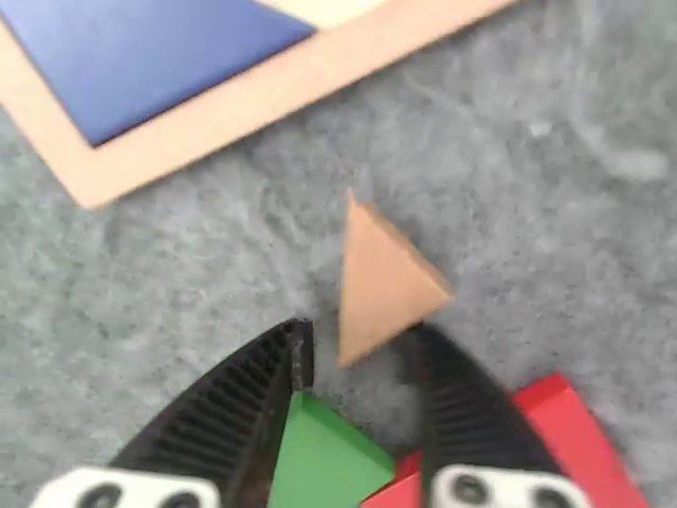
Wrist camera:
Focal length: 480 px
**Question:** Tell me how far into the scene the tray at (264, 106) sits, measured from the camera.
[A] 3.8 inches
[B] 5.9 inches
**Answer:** A

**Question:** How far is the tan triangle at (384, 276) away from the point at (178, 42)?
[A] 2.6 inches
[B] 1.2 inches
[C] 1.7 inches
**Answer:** A

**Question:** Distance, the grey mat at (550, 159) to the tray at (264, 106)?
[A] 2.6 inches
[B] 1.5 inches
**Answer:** A

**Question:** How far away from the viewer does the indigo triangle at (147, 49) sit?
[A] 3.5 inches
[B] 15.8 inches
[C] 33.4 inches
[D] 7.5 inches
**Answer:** A

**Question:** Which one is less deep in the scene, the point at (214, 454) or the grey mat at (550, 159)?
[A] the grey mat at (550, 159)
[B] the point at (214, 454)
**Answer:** B

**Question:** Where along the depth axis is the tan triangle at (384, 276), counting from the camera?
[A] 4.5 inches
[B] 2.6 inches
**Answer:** A

